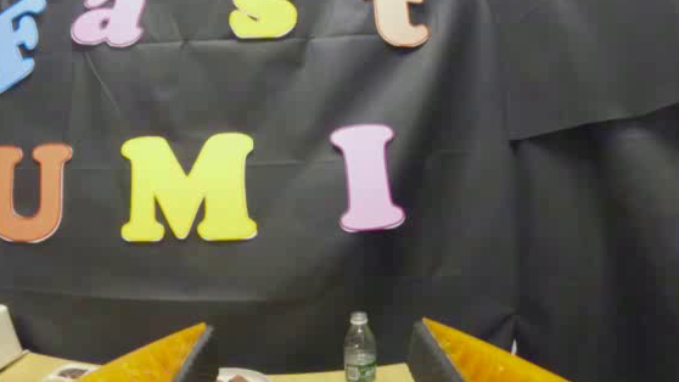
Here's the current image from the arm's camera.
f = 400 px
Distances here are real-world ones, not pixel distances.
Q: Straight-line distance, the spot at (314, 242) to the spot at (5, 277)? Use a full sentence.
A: From the spot at (314, 242) to the spot at (5, 277) it is 34.1 inches.
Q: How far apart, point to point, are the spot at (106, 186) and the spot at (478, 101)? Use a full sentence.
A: The spot at (106, 186) and the spot at (478, 101) sit about 42.8 inches from each other.
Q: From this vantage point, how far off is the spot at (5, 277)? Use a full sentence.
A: In this image, the depth of the spot at (5, 277) is roughly 29.0 inches.
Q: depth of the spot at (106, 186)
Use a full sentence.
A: The photo places the spot at (106, 186) at a depth of 35.3 inches.
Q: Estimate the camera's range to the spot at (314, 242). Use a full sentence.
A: From the look of it, the spot at (314, 242) is 38.7 inches from the camera.
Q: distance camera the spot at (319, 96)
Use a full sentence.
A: The distance between the lens and the spot at (319, 96) is 41.2 inches.
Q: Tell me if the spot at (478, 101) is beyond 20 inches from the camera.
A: Yes.
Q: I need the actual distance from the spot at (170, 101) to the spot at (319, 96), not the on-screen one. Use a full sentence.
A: The segment joining the spot at (170, 101) and the spot at (319, 96) has a length of 16.3 inches.
